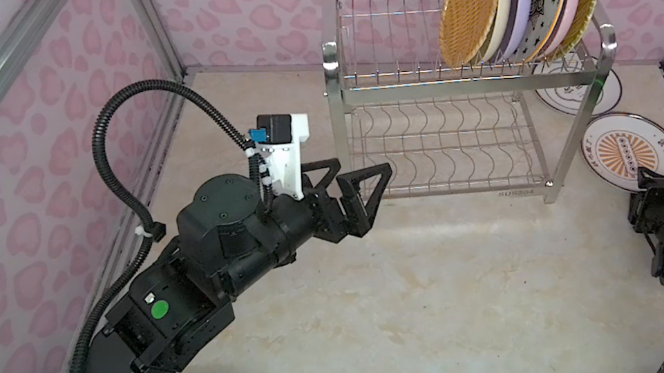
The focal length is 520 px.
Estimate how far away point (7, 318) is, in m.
0.743
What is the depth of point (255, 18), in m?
1.163
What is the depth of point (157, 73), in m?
1.192
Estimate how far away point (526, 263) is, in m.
0.917
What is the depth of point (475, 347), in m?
0.834
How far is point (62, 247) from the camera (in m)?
0.868
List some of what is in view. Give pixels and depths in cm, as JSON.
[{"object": "pink bear plate", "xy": [573, 3], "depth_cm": 68.0}]
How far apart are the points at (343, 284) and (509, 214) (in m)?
0.336
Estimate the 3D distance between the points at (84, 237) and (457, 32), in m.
0.752
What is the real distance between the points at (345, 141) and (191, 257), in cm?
35.4
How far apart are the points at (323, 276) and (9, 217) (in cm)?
48.1
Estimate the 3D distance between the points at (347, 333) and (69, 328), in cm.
47.8
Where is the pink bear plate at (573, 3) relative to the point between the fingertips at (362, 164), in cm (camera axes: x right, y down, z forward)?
27.4, -20.6, 5.2
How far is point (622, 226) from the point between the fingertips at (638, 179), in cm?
10.2
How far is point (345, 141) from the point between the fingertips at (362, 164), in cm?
17.4
